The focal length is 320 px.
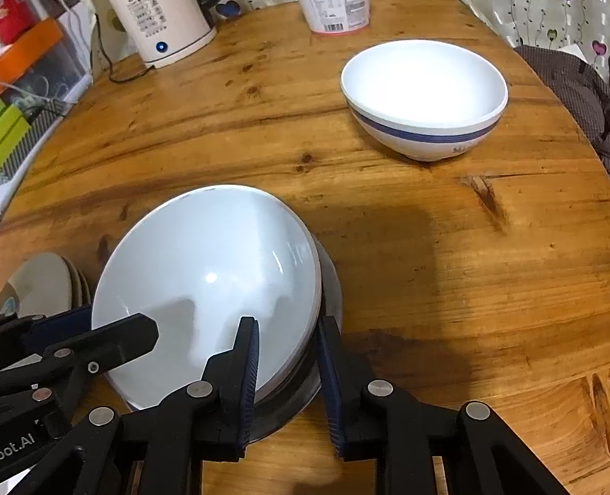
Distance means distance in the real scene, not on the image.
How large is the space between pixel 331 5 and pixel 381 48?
189mm

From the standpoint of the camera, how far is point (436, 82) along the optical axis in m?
0.207

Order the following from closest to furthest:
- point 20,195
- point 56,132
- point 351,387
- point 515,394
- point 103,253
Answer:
point 351,387
point 515,394
point 103,253
point 20,195
point 56,132

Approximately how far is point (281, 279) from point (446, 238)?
0.336 feet

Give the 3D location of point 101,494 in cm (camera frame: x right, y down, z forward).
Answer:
(-3.9, 5.0, 4.0)

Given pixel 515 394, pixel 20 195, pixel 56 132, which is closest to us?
pixel 515 394

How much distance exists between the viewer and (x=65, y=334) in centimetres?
12.6

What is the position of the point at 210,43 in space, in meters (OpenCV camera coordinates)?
(-0.154, -0.346, 0.452)

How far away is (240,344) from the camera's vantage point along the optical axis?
0.330ft

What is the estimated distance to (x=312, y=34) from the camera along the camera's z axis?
14.82 inches

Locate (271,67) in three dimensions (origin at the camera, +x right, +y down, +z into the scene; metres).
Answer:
(-0.036, -0.214, 0.342)

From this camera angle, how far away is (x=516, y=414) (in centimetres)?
12.4

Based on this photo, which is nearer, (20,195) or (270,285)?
(270,285)

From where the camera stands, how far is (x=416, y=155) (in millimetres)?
188

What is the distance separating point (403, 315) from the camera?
0.550 ft

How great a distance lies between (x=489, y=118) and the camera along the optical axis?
148 millimetres

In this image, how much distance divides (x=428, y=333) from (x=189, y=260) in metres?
0.137

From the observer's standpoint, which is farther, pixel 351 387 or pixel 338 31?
pixel 338 31

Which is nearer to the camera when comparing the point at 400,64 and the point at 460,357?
the point at 460,357

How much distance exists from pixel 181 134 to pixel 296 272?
24.0 centimetres

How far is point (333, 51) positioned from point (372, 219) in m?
0.251

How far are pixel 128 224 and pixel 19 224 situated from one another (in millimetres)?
252

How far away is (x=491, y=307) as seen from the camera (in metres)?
0.157
